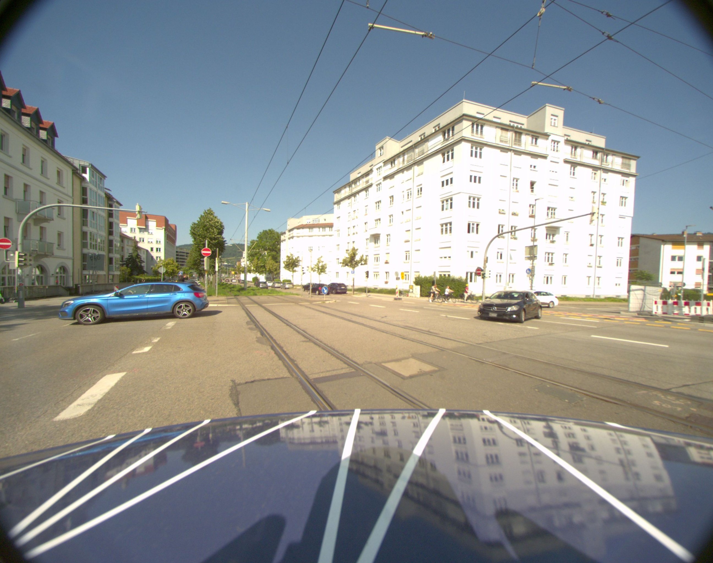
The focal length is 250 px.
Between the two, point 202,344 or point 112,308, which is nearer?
point 202,344

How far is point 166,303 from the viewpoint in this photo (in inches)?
381

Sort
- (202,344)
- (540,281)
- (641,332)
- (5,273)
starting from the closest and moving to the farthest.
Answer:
(202,344), (641,332), (5,273), (540,281)

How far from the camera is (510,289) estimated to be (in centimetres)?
2659

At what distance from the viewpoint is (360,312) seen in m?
13.6

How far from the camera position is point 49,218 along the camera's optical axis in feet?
76.4

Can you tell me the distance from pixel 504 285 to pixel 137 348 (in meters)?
32.4

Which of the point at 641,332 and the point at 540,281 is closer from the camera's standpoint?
the point at 641,332

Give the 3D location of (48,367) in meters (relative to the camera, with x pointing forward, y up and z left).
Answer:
(4.87, -1.61, 6.02)

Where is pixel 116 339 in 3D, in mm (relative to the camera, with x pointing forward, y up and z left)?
(7051, -1566, 6803)

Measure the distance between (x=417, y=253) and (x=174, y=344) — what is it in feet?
97.5

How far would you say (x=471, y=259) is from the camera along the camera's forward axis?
2817cm

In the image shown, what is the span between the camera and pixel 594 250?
33407 millimetres

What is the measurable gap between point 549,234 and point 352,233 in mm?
29412

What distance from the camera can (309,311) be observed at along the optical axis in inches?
528

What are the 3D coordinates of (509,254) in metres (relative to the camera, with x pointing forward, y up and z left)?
(29.36, 3.42, -17.80)

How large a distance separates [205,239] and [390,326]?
27.1m

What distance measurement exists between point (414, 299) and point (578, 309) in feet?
46.1

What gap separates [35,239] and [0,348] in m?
27.8

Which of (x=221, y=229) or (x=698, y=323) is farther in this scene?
(x=221, y=229)

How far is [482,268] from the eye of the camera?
28.3 meters

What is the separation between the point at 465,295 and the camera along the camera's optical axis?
75.8 feet

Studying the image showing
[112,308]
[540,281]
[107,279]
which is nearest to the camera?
[112,308]
